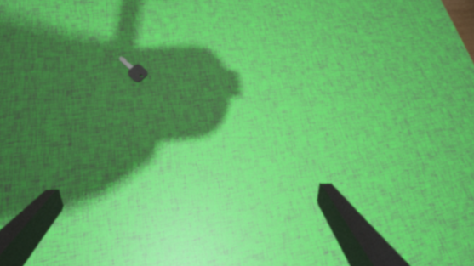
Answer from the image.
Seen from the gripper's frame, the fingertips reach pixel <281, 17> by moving 110 mm to the right, 52 mm up and 304 mm forward.
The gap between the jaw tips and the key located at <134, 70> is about 230 mm.
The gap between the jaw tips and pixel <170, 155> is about 187 mm.
